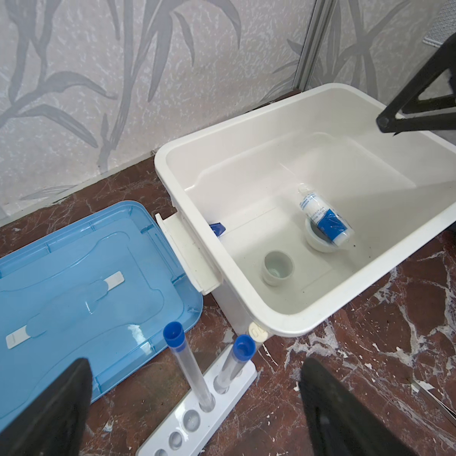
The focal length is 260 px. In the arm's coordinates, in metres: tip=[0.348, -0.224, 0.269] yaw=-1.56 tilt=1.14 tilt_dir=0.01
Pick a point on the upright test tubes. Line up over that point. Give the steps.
Upright test tubes: pixel (232, 369)
Where the gripper would land: (194, 419)
Gap right in the image ≈ 0.032 m
Gap up in the image ≈ 0.028 m
Image right, in the arm's axes = (cos(yaw), sin(yaw)) = (cos(-1.56), sin(-1.56)) = (0.011, -1.000)
Image up, in the arm's axes = (-sin(yaw), cos(yaw)) = (1.000, 0.011)
Move = gap right × image right + gap up × image up = 0.032 × (0.011, -1.000) + 0.028 × (1.000, 0.011) = (0.028, -0.032) m
New position = tip + move = (0.348, -0.224) + (0.028, -0.032) = (0.376, -0.256) m
Length of the move = √(0.028² + (-0.032)²) = 0.043 m
Lined up already (within 0.02 m)? 0.043 ≥ 0.02, so no
